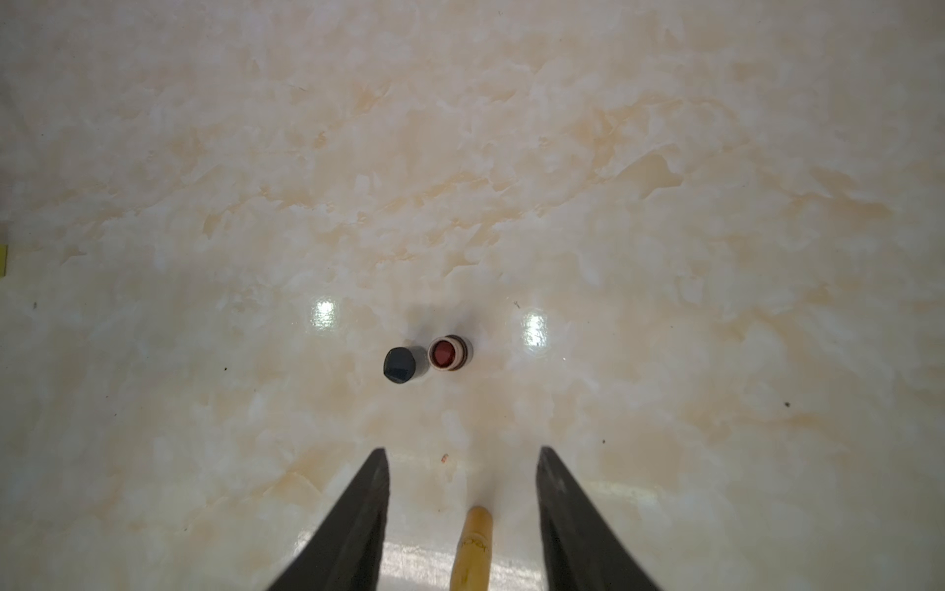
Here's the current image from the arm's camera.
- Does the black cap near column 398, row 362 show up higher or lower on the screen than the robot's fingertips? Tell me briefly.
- In the frame, the black cap near column 398, row 362 appears higher than the robot's fingertips.
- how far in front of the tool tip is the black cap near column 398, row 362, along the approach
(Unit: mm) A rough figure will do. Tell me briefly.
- 94 mm along the approach axis.
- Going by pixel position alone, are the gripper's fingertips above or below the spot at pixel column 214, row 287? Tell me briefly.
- In the picture, the gripper's fingertips are below the spot at pixel column 214, row 287.
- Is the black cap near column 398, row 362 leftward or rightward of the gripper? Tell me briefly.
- Easy: left.
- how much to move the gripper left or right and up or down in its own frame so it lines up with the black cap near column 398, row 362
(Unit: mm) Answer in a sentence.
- You'd move 39 mm to the left and 39 mm down.
